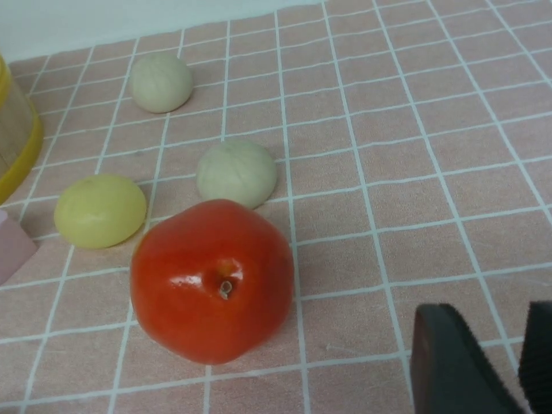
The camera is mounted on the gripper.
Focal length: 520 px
- farther from camera: pixel <489, 58> than pixel <248, 360>? Write 1 for yes and 0 for no.
- 1
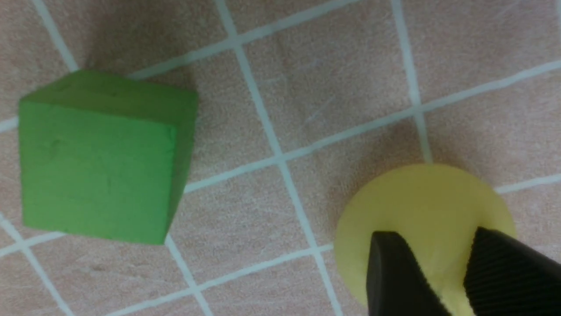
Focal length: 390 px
- farther from camera: pixel <542, 268> than pixel <211, 26>? Write 1 for yes and 0 for no.
- 0
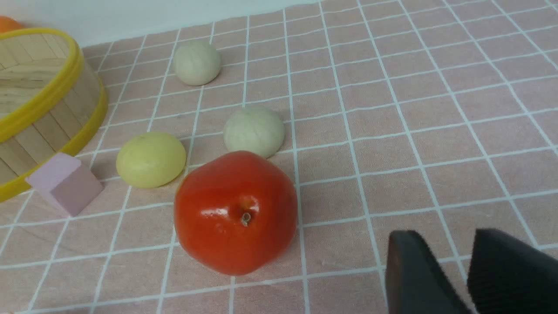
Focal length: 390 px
- farther from camera: pixel <324, 83> than pixel <283, 288>? Write 1 for yes and 0 for no.
- 1
